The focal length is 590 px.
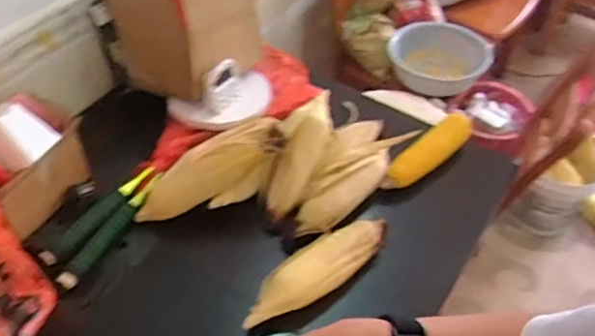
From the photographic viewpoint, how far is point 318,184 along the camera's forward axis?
948 millimetres

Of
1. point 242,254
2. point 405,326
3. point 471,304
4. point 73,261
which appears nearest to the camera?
point 405,326

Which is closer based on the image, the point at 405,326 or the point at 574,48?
the point at 405,326

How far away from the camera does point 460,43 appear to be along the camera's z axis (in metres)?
1.64

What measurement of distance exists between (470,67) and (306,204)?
2.941ft

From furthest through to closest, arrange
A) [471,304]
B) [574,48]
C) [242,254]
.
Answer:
1. [574,48]
2. [471,304]
3. [242,254]

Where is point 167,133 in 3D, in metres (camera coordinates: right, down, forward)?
(-0.232, -0.062, 1.048)

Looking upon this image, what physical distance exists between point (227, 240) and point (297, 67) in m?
0.39

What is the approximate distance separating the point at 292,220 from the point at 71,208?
0.38m

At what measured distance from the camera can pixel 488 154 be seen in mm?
1080

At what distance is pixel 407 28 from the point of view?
1.69 m

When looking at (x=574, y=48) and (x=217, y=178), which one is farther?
(x=574, y=48)

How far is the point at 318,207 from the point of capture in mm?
953

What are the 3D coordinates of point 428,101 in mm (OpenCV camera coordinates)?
(347, -178, 1561)

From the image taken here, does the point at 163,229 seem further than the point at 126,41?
No

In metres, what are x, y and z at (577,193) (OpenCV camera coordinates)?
(0.798, 0.072, 1.676)

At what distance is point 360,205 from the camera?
1.00 m

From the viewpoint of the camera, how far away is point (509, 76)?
2.24m

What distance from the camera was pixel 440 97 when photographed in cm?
161.7

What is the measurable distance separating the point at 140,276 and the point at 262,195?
236 mm

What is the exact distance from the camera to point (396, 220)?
1019 millimetres

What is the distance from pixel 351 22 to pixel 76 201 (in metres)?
0.95

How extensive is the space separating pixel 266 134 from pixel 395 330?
2.018 ft
